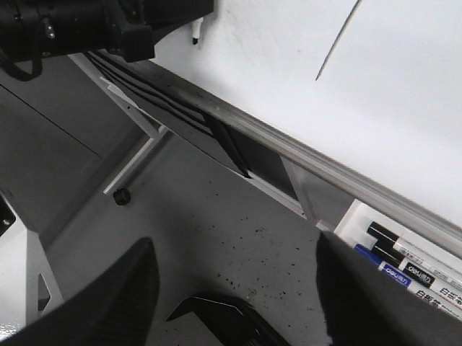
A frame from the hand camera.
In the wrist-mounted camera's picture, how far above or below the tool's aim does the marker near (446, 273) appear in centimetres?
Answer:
down by 15.5 centimeters
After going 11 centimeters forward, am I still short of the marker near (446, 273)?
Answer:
yes
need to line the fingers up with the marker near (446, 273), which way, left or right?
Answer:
right
